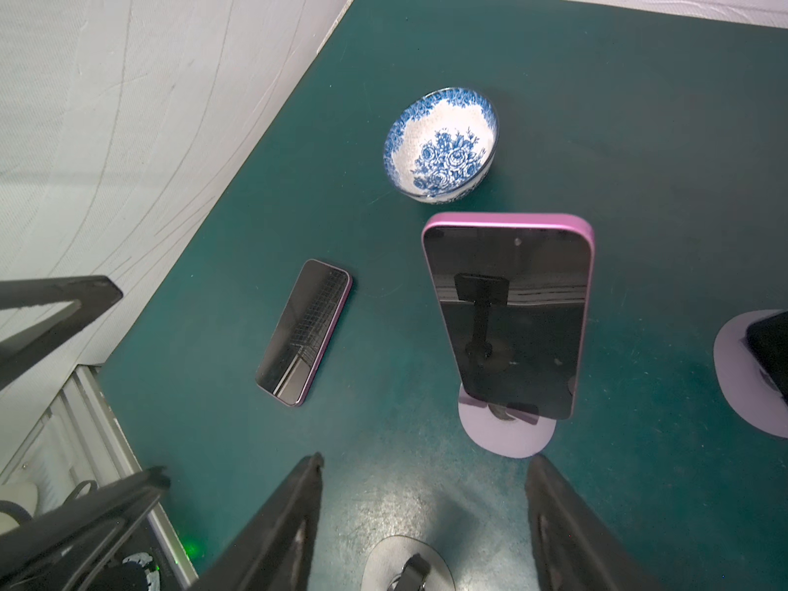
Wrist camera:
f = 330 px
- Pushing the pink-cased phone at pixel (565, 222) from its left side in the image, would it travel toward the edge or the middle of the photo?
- the edge
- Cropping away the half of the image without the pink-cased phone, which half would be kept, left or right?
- right
